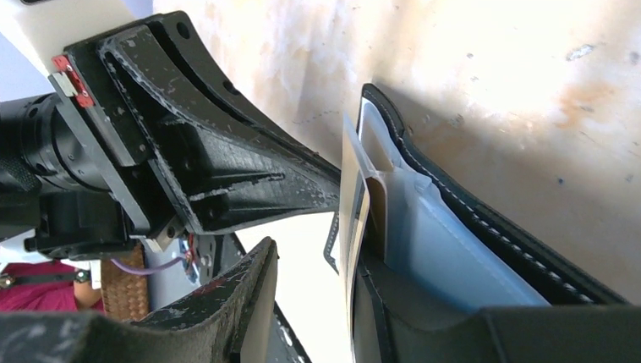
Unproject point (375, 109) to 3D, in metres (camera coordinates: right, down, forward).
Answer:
(0.024, -0.031, 0.161)

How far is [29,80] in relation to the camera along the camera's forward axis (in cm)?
54.5

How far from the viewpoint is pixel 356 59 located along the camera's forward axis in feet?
0.590

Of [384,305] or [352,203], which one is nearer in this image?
[384,305]

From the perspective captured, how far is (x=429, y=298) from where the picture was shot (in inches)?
3.28

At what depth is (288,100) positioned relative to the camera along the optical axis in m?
0.238

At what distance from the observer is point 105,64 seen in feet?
0.476

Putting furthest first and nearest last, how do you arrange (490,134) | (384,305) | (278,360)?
(278,360) > (490,134) > (384,305)

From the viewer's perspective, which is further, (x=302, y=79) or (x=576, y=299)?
(x=302, y=79)

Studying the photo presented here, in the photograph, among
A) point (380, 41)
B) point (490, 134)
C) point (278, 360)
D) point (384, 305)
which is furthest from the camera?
point (278, 360)

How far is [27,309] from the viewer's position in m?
1.244

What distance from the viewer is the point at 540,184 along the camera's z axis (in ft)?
0.371

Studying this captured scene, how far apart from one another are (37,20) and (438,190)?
156 millimetres

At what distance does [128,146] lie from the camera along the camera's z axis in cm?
15.5

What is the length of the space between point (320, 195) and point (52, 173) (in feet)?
0.464

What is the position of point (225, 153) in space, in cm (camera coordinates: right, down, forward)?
(-4.5, -1.3, 17.4)

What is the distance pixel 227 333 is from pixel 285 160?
0.108 m

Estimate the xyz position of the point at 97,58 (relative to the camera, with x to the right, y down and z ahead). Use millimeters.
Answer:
(-87, -48, 143)

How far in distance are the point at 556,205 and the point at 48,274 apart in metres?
1.456

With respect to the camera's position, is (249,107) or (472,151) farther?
(249,107)

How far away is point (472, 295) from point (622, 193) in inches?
1.91

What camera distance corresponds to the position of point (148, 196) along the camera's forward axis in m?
0.177
